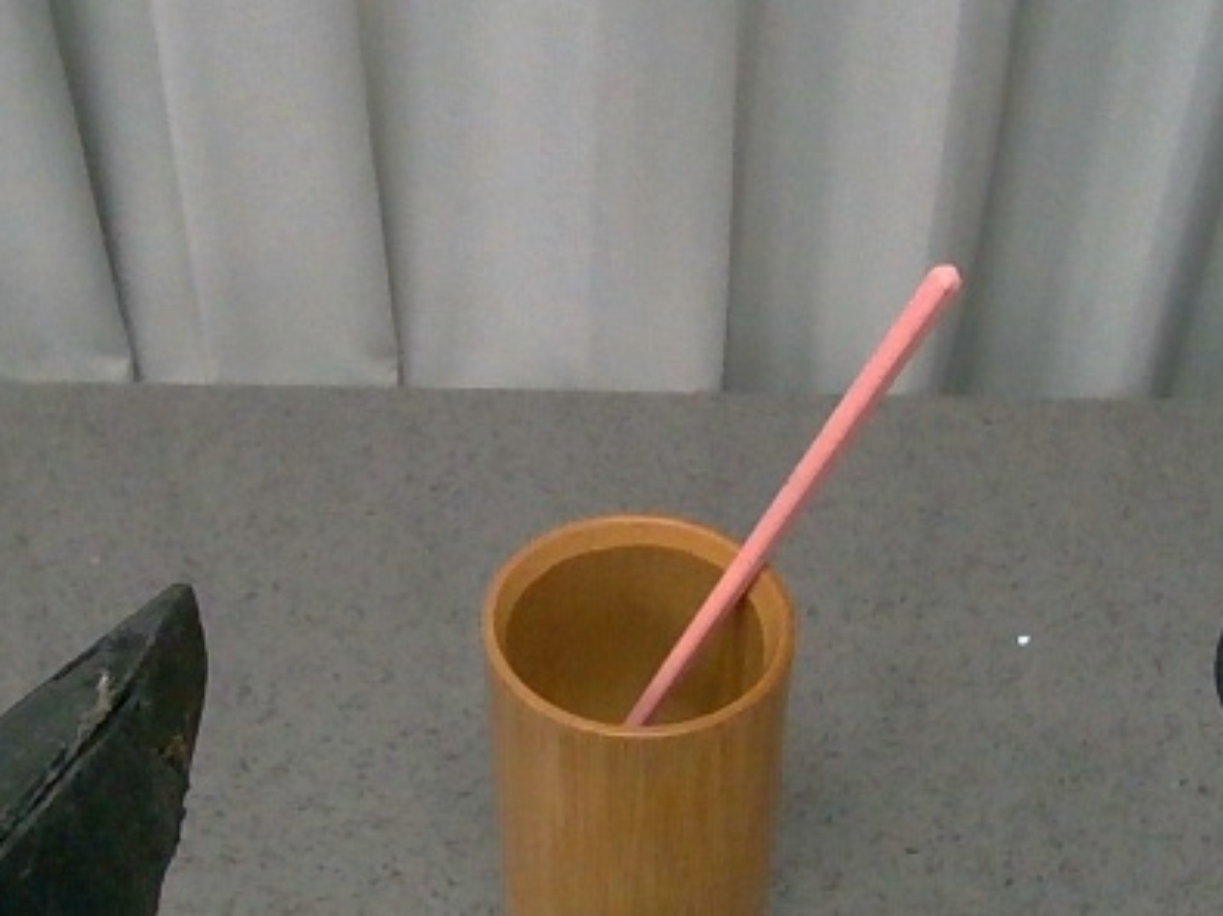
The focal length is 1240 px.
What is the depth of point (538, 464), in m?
0.587
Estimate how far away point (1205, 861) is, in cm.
40.2
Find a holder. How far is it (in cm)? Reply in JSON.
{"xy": [637, 784], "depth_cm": 29.7}
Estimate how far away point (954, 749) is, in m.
0.442
